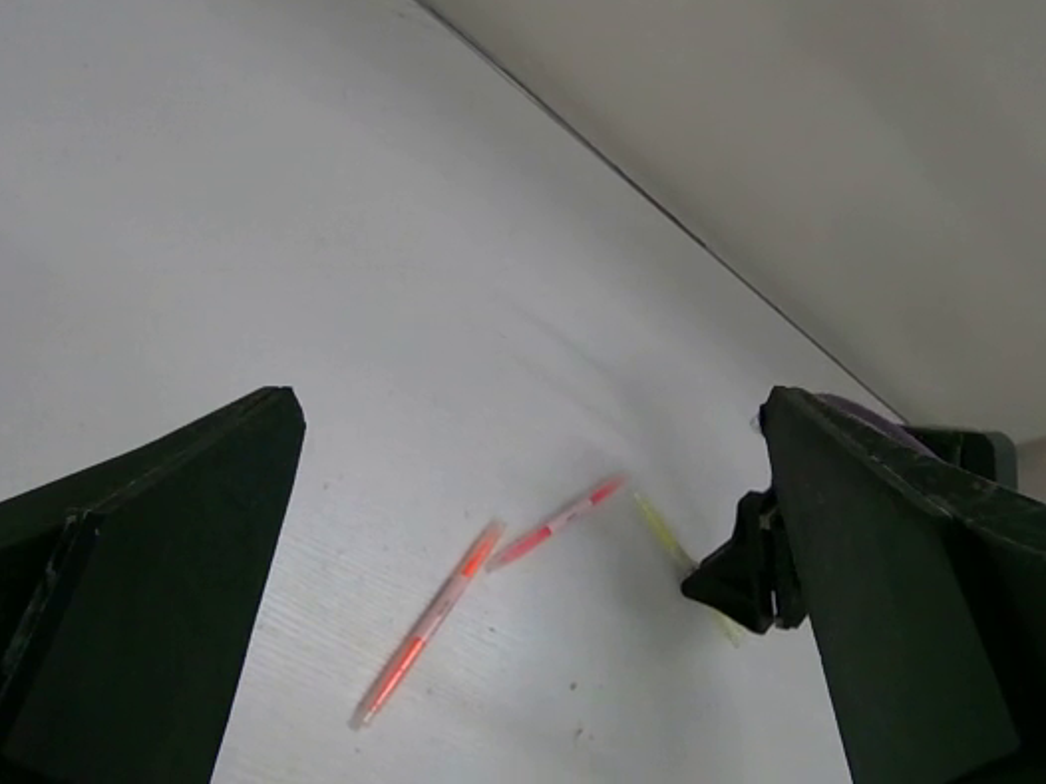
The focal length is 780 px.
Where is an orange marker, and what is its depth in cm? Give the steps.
Position in the image: (418, 639)
Edges: (354, 728), (500, 522)
Size in pixels = √((500 - 354)² + (728 - 522)²) = 252 px
Physical size ≈ 15.3 cm
Distance from the camera = focal length · physical size / size in pixels = 780 · 15.3 / 252 = 47.4 cm
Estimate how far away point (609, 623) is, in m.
0.55
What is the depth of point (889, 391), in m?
1.00
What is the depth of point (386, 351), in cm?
52.4
